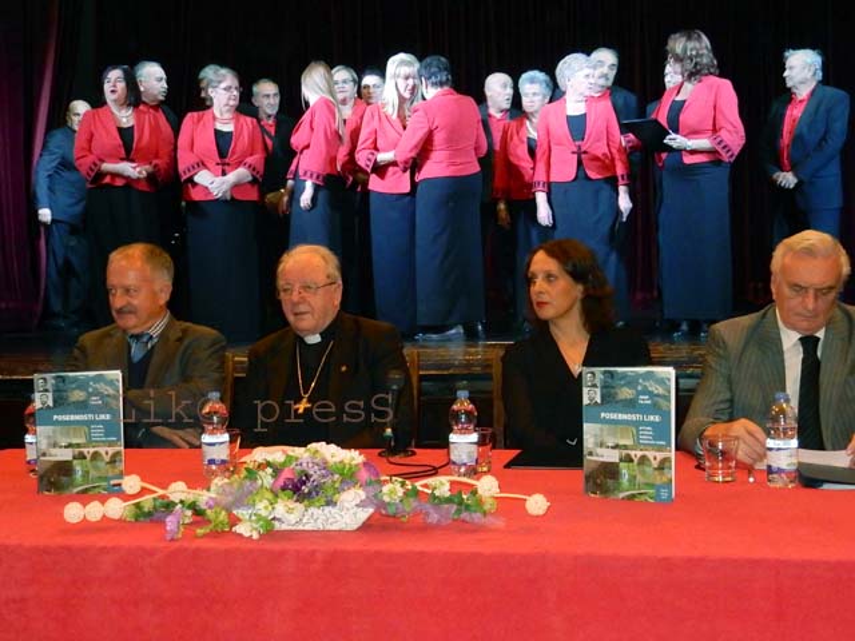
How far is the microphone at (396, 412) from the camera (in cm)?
246.7
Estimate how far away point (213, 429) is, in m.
2.13
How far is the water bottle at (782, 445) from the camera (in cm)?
187.0
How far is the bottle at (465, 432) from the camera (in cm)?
204.0
